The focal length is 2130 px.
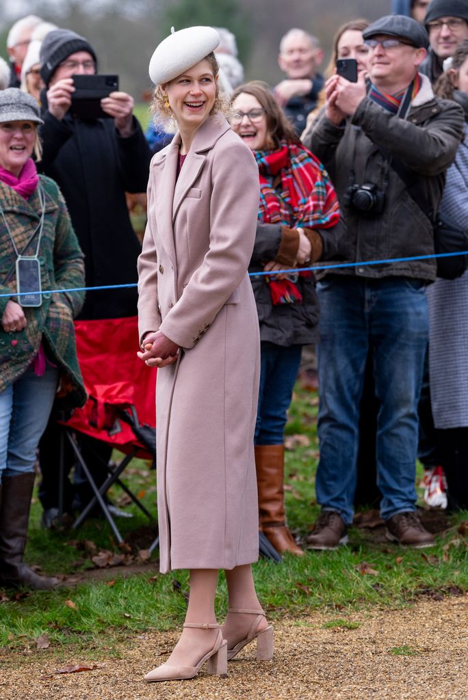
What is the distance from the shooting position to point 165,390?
305 inches

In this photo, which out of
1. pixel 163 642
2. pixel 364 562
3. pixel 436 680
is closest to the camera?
pixel 436 680

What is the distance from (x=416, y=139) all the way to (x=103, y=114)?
1976 mm

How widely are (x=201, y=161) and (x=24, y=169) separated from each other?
2836 millimetres

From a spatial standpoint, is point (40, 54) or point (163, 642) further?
point (40, 54)

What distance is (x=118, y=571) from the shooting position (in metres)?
11.1

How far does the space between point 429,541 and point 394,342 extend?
1.07 m

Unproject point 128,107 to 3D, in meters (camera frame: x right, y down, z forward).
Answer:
(-0.57, -1.32, 11.60)

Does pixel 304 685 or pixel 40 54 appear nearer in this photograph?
pixel 304 685

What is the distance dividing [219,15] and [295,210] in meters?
67.4

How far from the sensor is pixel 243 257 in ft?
25.0

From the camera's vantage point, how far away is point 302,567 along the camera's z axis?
1037cm

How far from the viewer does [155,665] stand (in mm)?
8125

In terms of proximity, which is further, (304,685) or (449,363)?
(449,363)

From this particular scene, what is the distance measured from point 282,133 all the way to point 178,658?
4.27m

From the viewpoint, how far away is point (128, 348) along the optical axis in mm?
12102

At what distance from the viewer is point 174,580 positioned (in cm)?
1020

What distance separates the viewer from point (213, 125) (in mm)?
7777

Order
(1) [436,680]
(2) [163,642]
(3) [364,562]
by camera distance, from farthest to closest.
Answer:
(3) [364,562]
(2) [163,642]
(1) [436,680]

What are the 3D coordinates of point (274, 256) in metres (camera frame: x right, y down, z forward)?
(0.20, -0.47, 10.70)

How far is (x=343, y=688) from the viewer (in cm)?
731

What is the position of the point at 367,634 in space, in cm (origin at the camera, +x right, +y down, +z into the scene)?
(55, 116, 870)

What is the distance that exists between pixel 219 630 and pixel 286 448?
397 inches
